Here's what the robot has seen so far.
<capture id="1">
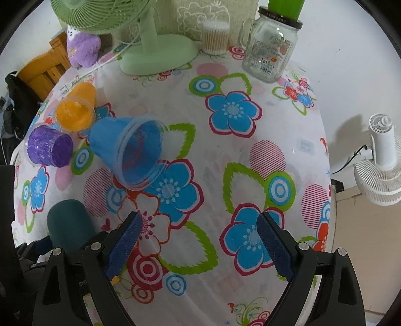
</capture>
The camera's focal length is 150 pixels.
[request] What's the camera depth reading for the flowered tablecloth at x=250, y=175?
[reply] 183 millimetres
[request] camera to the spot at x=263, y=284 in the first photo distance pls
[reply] 141 millimetres
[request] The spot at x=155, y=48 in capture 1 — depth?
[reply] 241 millimetres
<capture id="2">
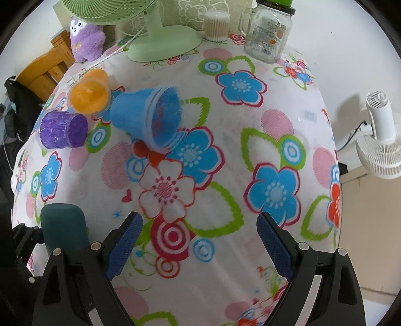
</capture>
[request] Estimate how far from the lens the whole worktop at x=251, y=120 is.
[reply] 199 millimetres
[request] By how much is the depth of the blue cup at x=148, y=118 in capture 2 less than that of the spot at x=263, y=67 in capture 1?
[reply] 75 millimetres
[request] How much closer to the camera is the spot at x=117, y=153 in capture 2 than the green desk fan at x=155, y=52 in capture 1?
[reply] 46 millimetres
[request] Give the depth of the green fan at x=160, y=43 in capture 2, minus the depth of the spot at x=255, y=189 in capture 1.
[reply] 62 millimetres
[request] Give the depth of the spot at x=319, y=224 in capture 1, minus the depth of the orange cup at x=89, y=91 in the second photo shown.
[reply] -46 millimetres
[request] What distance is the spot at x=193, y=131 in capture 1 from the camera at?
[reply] 202 millimetres
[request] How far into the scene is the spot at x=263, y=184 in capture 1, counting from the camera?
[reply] 180 millimetres
